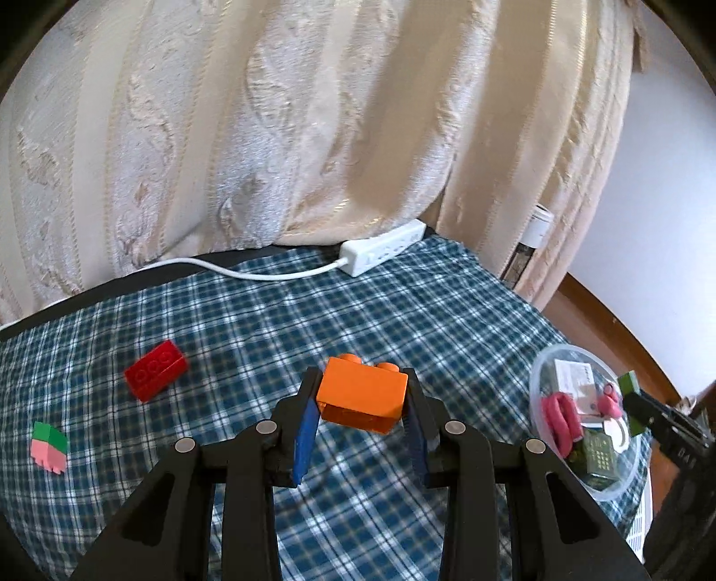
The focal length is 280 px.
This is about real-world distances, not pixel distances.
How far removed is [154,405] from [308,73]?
0.355 metres

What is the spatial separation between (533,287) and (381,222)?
1163 millimetres

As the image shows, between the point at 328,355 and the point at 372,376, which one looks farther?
the point at 328,355

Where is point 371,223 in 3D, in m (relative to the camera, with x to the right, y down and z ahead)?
(0.017, -0.107, 0.361)

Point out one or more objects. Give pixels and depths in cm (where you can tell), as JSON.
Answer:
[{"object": "orange brick", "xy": [360, 393], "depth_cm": 9.6}, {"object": "white power strip", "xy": [381, 253], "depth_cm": 39.8}, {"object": "red brick", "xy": [155, 376], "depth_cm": 19.2}, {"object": "pink-and-green block", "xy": [49, 447]}]

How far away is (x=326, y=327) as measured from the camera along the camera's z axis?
0.303 metres

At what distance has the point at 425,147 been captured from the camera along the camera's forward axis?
0.982ft

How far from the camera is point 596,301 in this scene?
1826mm

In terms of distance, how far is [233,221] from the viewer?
1.016ft

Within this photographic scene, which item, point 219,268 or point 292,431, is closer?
point 292,431

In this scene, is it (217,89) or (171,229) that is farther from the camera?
(171,229)

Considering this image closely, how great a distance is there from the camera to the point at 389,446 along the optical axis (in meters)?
0.211

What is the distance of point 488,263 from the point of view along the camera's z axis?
22.97 inches

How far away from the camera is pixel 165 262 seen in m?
0.326

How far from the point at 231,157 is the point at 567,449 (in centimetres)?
45.2

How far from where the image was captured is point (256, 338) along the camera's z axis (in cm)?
27.4

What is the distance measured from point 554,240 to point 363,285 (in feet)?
3.604

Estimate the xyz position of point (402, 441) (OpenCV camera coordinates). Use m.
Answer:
(0.037, 0.120, 0.216)
